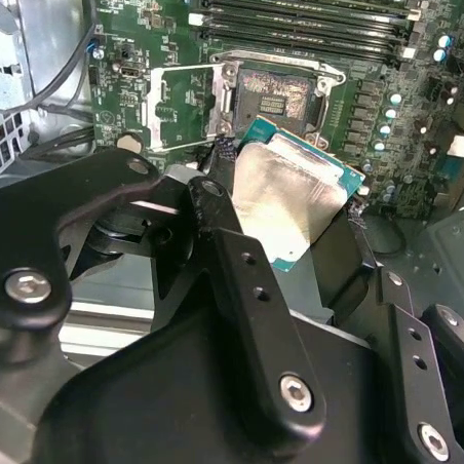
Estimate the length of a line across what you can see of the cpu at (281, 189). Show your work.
Actual size ~ 4.1 cm
Opposite edges: (237, 151), (326, 227)
Size in pixels = sqrt((326 - 237)**2 + (227 - 151)**2) = 117 px
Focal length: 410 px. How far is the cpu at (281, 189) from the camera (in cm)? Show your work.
Distance from the camera = focal length * actual size / size in pixels = 410 * 4.1 / 117 = 14.4 cm
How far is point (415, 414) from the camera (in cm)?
6.9
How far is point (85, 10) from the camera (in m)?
0.281
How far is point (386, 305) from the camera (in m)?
0.100
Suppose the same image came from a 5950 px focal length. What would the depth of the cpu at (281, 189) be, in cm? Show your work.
Distance from the camera = focal length * actual size / size in pixels = 5950 * 4.1 / 117 = 208.5 cm
